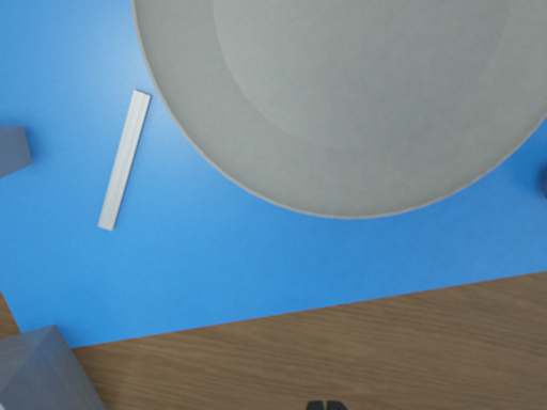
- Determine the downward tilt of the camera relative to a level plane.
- approx. 70°
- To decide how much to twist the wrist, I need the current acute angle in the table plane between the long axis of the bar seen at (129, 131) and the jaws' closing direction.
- approx. 69°
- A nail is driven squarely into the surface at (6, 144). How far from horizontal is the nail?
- approx. 0°
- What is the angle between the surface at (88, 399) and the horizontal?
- approx. 90°
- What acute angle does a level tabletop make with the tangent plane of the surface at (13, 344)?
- approx. 90°
